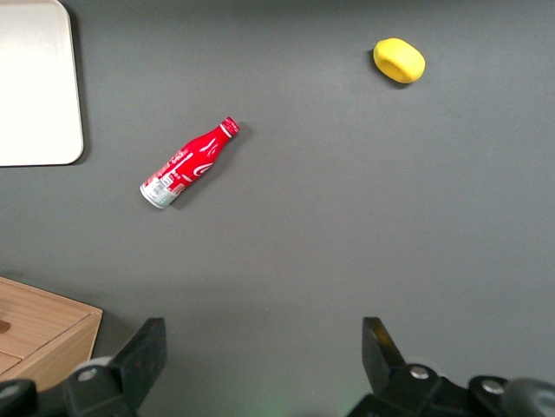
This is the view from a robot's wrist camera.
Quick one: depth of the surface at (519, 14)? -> 53.1 centimeters.
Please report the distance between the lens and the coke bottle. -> 52.5 centimeters.
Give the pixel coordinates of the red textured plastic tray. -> Red textured plastic tray not visible.
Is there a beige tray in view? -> Yes.
